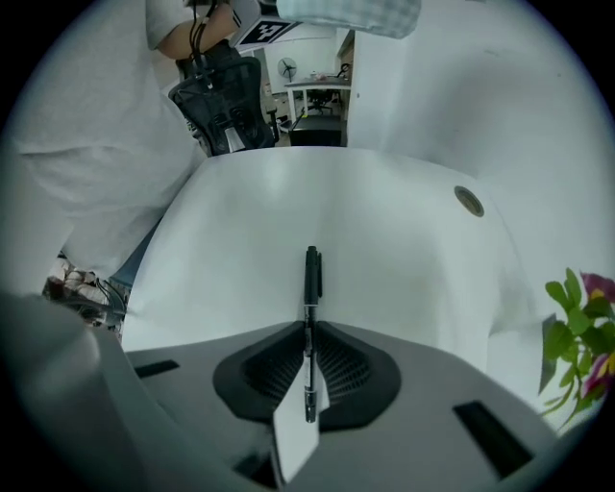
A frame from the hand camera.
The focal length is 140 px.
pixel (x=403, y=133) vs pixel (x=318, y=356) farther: Pixel (x=403, y=133).
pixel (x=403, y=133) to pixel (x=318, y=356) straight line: 695 millimeters.
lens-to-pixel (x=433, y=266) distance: 129 millimeters.
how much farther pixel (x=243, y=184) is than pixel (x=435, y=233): 54 millimeters.
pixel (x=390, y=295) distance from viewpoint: 122 millimeters.
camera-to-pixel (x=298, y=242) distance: 151 millimeters.
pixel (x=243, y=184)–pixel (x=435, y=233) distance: 275 millimeters.
